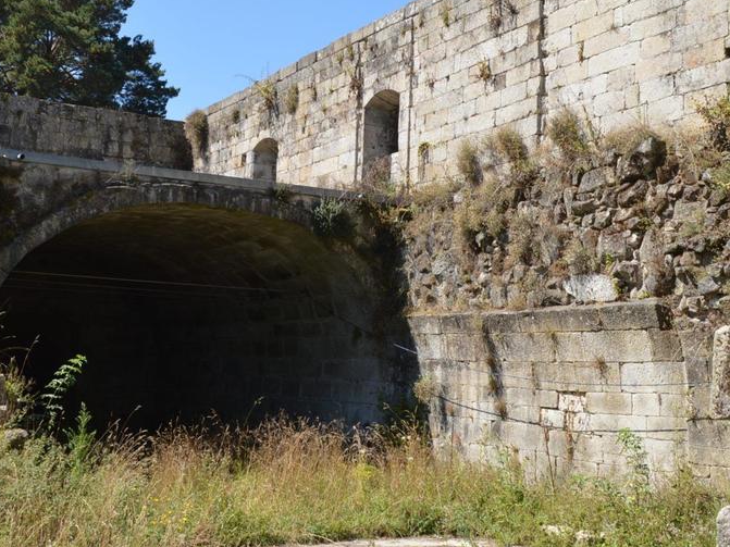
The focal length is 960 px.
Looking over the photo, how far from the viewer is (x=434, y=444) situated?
11.6 meters

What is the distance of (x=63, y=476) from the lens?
7.83 m

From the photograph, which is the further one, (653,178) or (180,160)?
(180,160)

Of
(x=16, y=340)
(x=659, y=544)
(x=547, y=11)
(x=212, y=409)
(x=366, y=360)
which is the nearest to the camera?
(x=659, y=544)

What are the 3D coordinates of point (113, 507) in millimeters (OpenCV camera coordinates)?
(-1798, 1672, 7095)

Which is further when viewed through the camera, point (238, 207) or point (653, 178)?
point (238, 207)

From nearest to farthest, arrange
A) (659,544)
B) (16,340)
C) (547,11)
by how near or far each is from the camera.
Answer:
1. (659,544)
2. (547,11)
3. (16,340)

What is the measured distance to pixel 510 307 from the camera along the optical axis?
34.7ft

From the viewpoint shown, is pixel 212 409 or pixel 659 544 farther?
pixel 212 409

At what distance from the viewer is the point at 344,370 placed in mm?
13315

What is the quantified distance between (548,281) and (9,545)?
235 inches

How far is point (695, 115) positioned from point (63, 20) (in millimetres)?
24937

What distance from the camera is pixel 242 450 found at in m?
11.3

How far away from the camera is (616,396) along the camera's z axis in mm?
9023

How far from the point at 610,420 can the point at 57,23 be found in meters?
25.2

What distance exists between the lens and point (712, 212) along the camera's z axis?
27.5 feet

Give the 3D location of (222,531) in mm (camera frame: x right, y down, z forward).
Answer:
(-1135, 2058, 7886)

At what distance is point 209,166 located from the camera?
18.2 meters

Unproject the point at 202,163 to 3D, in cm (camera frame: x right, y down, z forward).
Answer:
(-308, -210, 1838)

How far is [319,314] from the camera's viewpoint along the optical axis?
13774mm

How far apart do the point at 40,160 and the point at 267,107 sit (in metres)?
6.28

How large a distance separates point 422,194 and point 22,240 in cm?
488

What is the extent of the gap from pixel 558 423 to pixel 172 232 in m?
6.27
